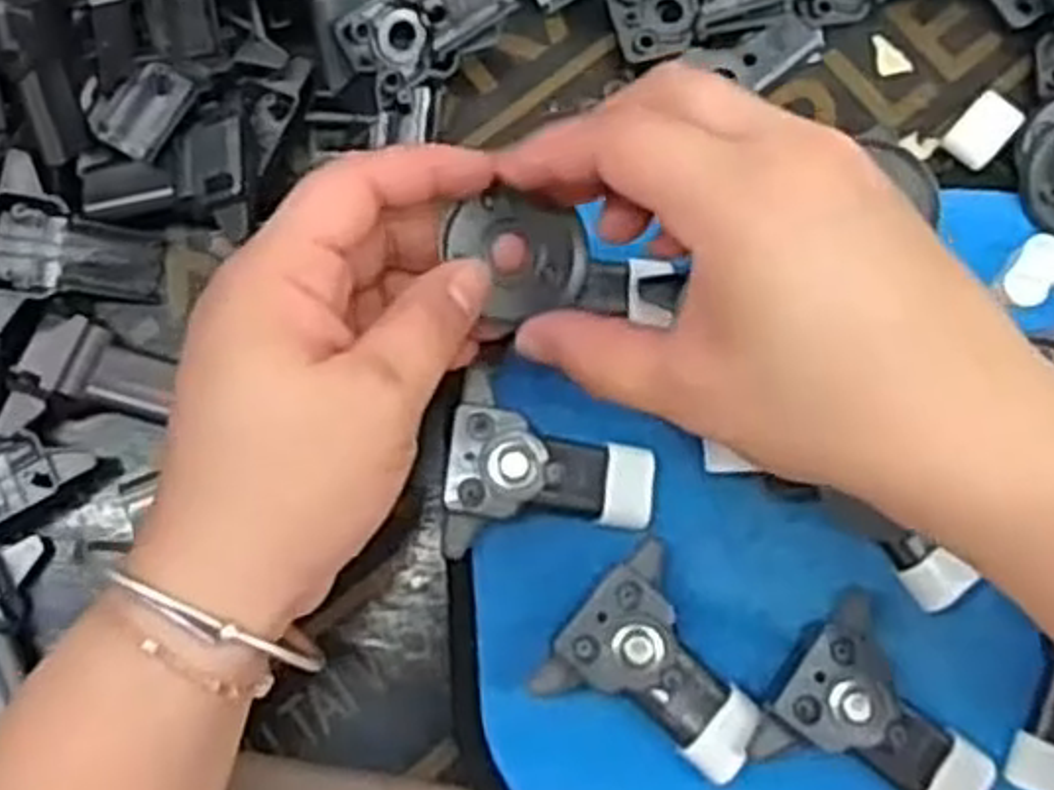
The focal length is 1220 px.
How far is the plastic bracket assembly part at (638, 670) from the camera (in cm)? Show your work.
Opposite edges: (562, 626), (761, 728)
True span ≈ 6.6 cm
Span in the image = √((761 - 562)² + (728 - 626)²) = 224 px
Distance = focal length × true span / span in the image = 1220 × 6.6 / 224 = 35.9 cm
